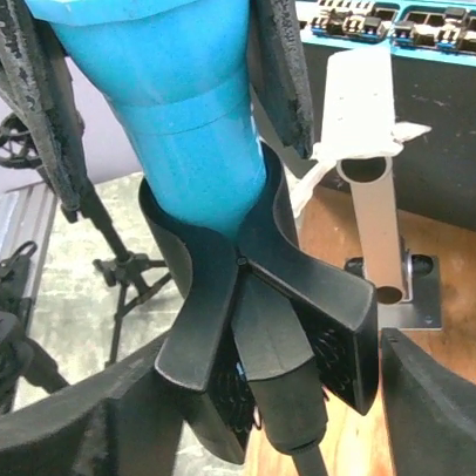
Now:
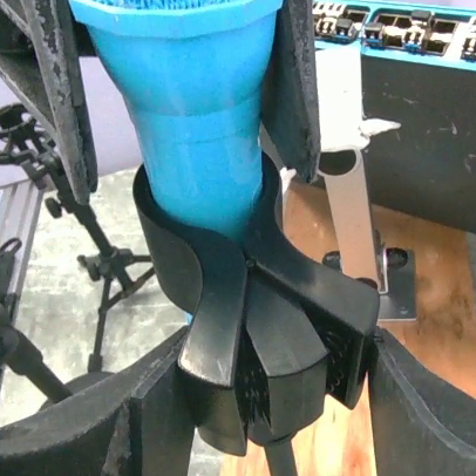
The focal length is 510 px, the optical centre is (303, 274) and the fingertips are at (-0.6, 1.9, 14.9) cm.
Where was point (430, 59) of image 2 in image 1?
[464, 59]
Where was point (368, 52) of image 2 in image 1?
[398, 51]
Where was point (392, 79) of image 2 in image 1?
[422, 80]
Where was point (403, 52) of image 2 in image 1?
[436, 51]
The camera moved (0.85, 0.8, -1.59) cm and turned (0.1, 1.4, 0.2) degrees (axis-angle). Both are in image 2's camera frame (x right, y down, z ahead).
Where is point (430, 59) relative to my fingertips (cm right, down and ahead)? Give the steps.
Match in image 1: (464, 59)
Lens distortion: small
With the camera's turn undone = (464, 59) rotated by (-0.1, -1.4, -0.2) degrees = (450, 61)
Shift in x = 450 - 430 = 20 px
Pixels from centre = 450 - 303 = 147 px
Depth = (focal length * move right - pixels from centre * move ahead) / shift = (510 * 0.85 - 147 * (-1.59)) / 20 = (433.5 - (-233.73)) / 20 = 667.23 / 20 = 33.4 cm
Right of the camera = (x - centre x) * depth / focal length = (430 - 303) * 33.4 / 510 = 8.3 cm
Down from the camera = (y - centre y) * depth / focal length = (59 - 274) * 33.4 / 510 = -14.1 cm
Offset = (right, down, depth) - fingertips = (8.3, -14.1, 33.4) - (-0.6, 1.9, 14.9) = (8.9, -16.0, 18.5) cm
Is that point where the fingertips would close? no
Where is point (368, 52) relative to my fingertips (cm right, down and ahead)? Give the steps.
Match in image 1: (398, 51)
Lens distortion: small
With the camera's turn undone = (398, 51) rotated by (-0.1, -1.4, -0.2) degrees = (384, 53)
Shift in x = 384 - 368 = 16 px
Pixels from centre = 384 - 303 = 81 px
Depth = (focal length * move right - pixels from centre * move ahead) / shift = (510 * 0.85 - 81 * (-1.59)) / 16 = (433.5 - (-128.79)) / 16 = 562.29 / 16 = 35.1 cm
Right of the camera = (x - centre x) * depth / focal length = (368 - 303) * 35.1 / 510 = 4.5 cm
Down from the camera = (y - centre y) * depth / focal length = (52 - 274) * 35.1 / 510 = -15.3 cm
Offset = (right, down, depth) - fingertips = (4.5, -15.3, 35.1) - (-0.6, 1.9, 14.9) = (5.1, -17.2, 20.2) cm
Is that point where the fingertips would close? no
